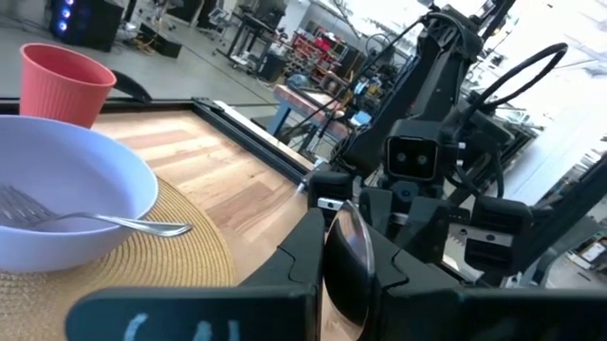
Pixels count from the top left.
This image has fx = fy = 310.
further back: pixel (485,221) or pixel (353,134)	Pixel (353,134)
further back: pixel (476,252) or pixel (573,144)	Pixel (573,144)
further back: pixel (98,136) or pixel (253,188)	Pixel (253,188)
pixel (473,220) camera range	258 mm
